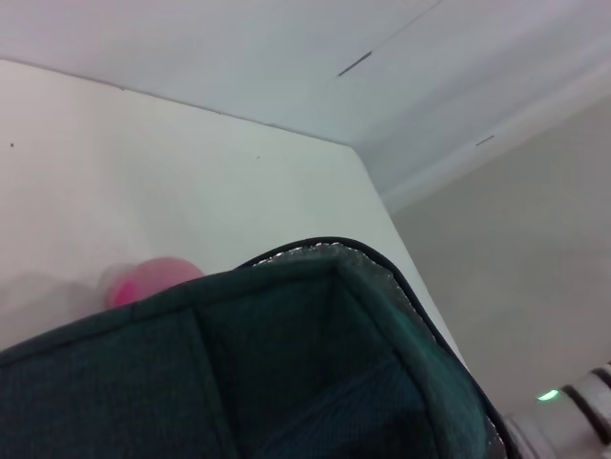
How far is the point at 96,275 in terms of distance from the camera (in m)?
0.374

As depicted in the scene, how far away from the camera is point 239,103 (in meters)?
0.595

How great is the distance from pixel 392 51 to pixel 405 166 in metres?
0.543

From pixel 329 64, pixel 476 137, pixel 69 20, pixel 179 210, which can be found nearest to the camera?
pixel 69 20

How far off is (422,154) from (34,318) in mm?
906

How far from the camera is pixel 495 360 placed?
4.956 feet

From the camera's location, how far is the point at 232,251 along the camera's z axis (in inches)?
20.06

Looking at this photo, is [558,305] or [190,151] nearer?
[190,151]

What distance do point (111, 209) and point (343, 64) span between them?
31.1cm

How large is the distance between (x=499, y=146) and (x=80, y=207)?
3.728ft

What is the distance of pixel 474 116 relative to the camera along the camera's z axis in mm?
1018

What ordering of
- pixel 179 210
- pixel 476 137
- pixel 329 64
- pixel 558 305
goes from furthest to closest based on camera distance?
pixel 558 305 → pixel 476 137 → pixel 329 64 → pixel 179 210

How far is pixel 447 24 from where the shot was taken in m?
0.623

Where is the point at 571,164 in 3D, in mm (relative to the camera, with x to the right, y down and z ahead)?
(637, -157, 1375)

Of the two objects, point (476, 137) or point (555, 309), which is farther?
point (555, 309)

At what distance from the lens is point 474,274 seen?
1513 mm

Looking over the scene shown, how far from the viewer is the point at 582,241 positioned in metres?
1.395

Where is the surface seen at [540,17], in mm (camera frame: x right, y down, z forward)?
(296, -263, 720)

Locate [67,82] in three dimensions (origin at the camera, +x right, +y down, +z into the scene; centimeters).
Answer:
(-17.0, -11.0, 43.1)

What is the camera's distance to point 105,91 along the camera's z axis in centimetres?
46.3

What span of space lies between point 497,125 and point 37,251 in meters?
1.003

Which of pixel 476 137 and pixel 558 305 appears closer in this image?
pixel 476 137

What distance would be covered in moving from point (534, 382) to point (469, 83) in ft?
3.052
